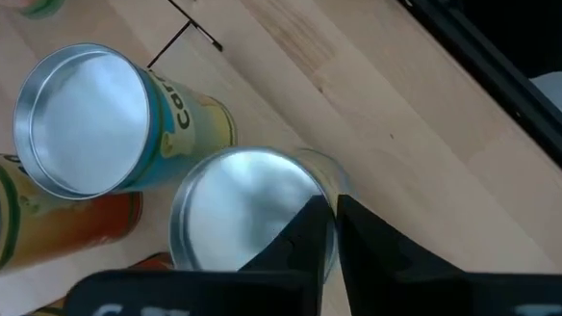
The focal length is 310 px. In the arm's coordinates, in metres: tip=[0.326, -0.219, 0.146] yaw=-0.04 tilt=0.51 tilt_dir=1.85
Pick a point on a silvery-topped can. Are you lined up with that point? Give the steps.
Silvery-topped can: at (116, 130)
Going straight down, the gripper lands at: (344, 199)
Offset right in the picture ≈ -0.093 m
Offset up in the picture ≈ 0.031 m
Picture right, in the arm's axes = (cos(yaw), sin(yaw)) = (cos(-0.04), sin(-0.04)) = (0.999, -0.040)
Picture up, in the arm's axes = (-sin(yaw), cos(yaw)) = (0.040, 0.999)
Move = offset right × picture right + offset up × picture up = -0.093 × (0.999, -0.040) + 0.031 × (0.040, 0.999) = (-0.092, 0.035) m
Goal = tip + move = (0.326, -0.219) + (-0.092, 0.035) = (0.234, -0.184) m
Distance to move = √((-0.092)² + 0.035²) = 0.098 m
Lined up (within 0.02 m)? 0.098 ≥ 0.02, so no
